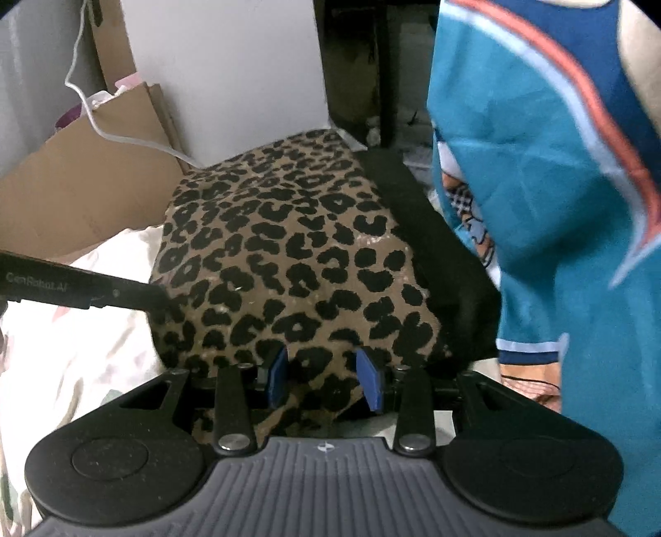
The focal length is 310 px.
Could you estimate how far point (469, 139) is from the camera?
0.126 meters

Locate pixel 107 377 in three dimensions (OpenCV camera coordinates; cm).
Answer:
(-20.9, 8.4, 21.6)

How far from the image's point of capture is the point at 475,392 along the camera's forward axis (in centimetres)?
7.6

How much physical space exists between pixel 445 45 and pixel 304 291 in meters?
0.163

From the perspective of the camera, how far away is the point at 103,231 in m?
0.400

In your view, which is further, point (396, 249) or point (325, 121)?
point (325, 121)

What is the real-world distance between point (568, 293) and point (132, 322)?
0.338 m

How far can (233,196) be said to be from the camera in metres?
0.241

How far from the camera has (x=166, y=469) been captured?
1.78 inches

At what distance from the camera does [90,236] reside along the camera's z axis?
1.320 feet

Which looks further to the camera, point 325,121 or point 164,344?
point 325,121

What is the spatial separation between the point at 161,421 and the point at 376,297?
5.61 inches

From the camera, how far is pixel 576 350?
96 millimetres

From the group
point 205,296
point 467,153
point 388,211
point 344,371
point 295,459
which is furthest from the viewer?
point 388,211

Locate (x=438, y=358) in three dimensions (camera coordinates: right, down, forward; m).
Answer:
(0.059, 0.041, 0.166)

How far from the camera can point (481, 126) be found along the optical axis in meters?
0.115

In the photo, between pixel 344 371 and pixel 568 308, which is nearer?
pixel 568 308

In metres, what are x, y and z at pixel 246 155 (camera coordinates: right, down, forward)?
(-0.104, -0.151, 0.325)

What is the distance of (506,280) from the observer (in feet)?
0.630

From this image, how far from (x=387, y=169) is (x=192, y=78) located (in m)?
0.264

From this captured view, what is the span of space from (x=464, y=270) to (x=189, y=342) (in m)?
0.198

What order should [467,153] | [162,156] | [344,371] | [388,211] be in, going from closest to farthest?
[467,153], [344,371], [388,211], [162,156]

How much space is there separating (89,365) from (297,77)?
394mm
